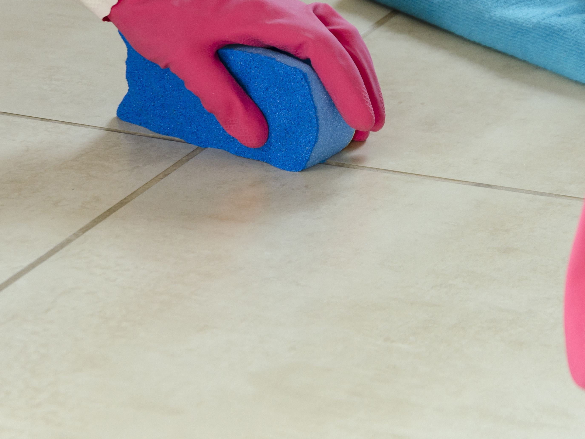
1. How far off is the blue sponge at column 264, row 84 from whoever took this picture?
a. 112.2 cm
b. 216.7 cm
a.
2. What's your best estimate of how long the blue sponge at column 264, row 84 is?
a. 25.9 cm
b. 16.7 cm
b.
